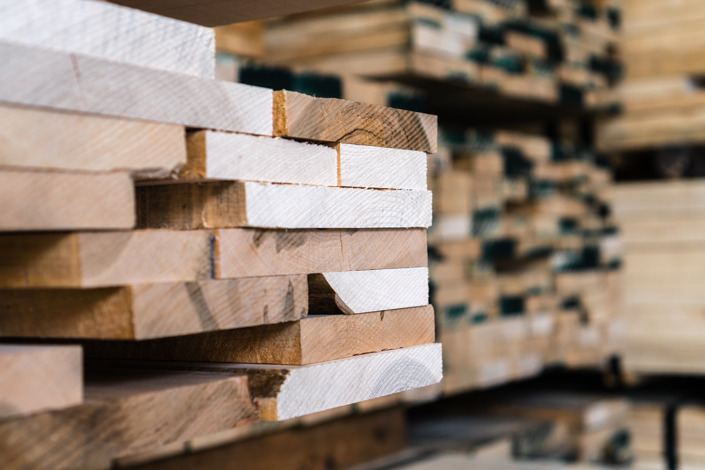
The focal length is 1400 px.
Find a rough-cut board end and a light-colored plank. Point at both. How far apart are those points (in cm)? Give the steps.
Rough-cut board end: pixel (280, 114), depth ≈ 80.2 cm
Light-colored plank: pixel (285, 339), depth ≈ 81.2 cm
Difference across the image ≈ 13.0 cm
Depth difference = 81.2 - 80.2 = 1.0 cm
Distance = sqrt(difference across the image^2 + depth difference^2) = sqrt(13.0^2 + 1.0^2) = 13.0 cm
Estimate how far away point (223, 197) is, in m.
0.779
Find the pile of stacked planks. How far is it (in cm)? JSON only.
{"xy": [519, 257], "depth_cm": 209.1}
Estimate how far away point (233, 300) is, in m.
0.768
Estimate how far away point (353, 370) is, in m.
0.831
